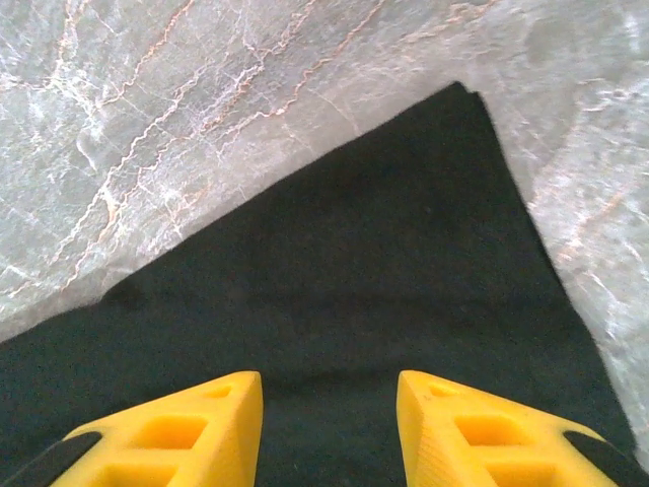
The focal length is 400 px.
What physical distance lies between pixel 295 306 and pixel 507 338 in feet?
0.252

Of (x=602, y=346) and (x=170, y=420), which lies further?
(x=602, y=346)

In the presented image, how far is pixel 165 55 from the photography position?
14.1cm

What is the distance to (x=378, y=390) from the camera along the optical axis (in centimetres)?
14.9

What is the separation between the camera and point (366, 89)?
13.6cm

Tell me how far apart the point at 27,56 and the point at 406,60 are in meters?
0.139

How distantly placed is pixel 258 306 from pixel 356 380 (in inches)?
1.85

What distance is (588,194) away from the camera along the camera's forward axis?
0.440 feet

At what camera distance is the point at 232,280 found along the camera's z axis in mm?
149

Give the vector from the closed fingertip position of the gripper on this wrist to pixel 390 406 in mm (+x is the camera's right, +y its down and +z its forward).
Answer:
(23, 27, 55)

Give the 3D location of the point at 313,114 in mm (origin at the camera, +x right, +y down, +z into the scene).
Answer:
(-5, -44, 139)

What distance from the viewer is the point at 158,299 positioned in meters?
0.151

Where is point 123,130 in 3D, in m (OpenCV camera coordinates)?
(-0.077, -0.041, 0.148)

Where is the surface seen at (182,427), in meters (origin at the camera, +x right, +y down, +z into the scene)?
(-0.027, 0.034, 0.072)

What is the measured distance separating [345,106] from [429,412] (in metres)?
0.103

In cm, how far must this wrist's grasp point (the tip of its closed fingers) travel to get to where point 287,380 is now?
6.3

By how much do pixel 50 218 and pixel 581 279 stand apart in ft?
0.667

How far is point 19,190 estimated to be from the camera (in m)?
0.157

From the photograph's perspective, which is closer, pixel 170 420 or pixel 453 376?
pixel 170 420

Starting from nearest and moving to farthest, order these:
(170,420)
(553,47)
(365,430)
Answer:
1. (170,420)
2. (553,47)
3. (365,430)

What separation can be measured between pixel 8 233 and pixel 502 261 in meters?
0.193

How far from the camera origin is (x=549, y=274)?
13.6cm

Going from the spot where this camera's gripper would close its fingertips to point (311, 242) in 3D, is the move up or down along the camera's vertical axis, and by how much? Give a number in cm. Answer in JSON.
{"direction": "up", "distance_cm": 3.4}

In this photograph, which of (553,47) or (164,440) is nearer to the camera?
(164,440)

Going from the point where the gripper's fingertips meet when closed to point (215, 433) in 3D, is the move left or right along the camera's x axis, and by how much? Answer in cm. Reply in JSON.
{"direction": "left", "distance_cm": 1.9}

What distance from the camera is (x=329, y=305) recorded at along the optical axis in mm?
149

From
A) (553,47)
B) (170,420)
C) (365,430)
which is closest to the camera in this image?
(170,420)
